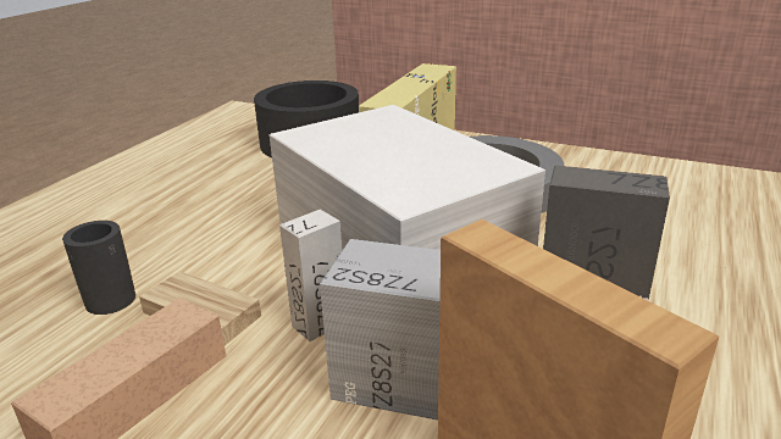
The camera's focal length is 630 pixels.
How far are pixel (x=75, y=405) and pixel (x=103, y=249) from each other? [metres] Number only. 0.110
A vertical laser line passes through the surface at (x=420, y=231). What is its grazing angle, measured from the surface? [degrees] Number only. 0
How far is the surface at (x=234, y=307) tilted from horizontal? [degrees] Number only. 1
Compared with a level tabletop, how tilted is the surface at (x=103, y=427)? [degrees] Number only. 90
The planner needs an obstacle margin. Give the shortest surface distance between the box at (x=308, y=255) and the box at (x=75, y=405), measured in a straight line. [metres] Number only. 0.040
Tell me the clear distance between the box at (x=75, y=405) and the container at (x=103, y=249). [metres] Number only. 0.055
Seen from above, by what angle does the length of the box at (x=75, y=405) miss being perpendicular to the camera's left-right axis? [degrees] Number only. 34
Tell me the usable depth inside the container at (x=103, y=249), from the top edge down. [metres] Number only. 0.045
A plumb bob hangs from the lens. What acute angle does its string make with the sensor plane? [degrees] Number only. 28
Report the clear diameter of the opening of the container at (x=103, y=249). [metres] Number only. 0.022
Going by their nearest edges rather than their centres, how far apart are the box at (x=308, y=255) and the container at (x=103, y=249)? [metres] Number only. 0.104
